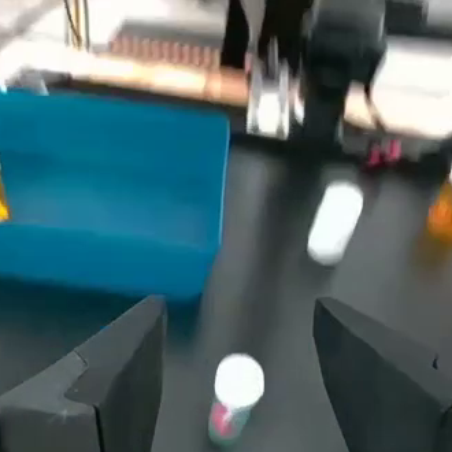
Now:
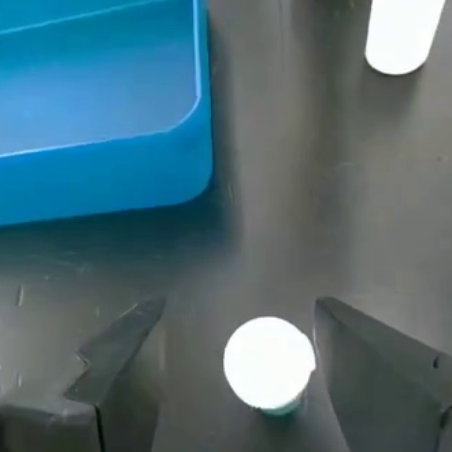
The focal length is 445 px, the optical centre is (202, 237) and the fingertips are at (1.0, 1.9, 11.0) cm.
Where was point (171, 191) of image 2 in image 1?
[177, 287]
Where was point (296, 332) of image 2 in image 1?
[258, 368]
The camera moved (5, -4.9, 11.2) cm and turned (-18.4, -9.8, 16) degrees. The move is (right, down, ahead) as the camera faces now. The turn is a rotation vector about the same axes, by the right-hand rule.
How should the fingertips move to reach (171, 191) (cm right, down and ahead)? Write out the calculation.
Match in image 1: (177, 287)
Lens distortion: small
Corrected for the turn = (177, 287) rotated by (18.4, 9.8, -16) degrees = (248, 138)
Parallax in x = 248 − 171 = 77 px
Pixels from centre = 248 − 202 = 46 px
Depth = (focal length × move right − pixels from centre × move ahead) ÷ parallax = (445 × 5 − 46 × 11.2) ÷ 77 = (2225 − 515.2) ÷ 77 = 1709.8 ÷ 77 = 22.2 cm
Right of the camera = (x − centre x) × depth ÷ focal length = (171 − 202) × 22.2 ÷ 445 = -1.5 cm
Down from the camera = (y − centre y) × depth ÷ focal length = (191 − 237) × 22.2 ÷ 445 = -2.3 cm
From the fingertips = (right, down, depth) − fingertips = (-1.5, -2.3, 22.2) − (1.0, 1.9, 11.0) = (-2.5, -4.2, 11.2) cm
Would closing now pinch that exact spot? no
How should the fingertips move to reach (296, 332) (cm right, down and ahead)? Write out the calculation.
Match in image 1: (258, 368)
Lens distortion: small
Corrected for the turn = (258, 368) rotated by (18.4, 9.8, -16) degrees = (349, 194)
Parallax in y = 194 − 332 = -138 px
Pixels from centre = 194 − 237 = -43 px
Depth = (focal length × move down − pixels from centre × move ahead) ÷ parallax = (445 × (-4.9) − (-43) × 11.2) ÷ (-138) = (-2180.5 − (-481.6)) ÷ (-138) = -1698.9 ÷ (-138) = 12.3 cm
Right of the camera = (x − centre x) × depth ÷ focal length = (296 − 202) × 12.3 ÷ 445 = 2.6 cm
Down from the camera = (y − centre y) × depth ÷ focal length = (332 − 237) × 12.3 ÷ 445 = 2.6 cm
From the fingertips = (right, down, depth) − fingertips = (2.6, 2.6, 12.3) − (1.0, 1.9, 11.0) = (1.6, 0.7, 1.3) cm
Would closing now pinch that exact spot? maybe
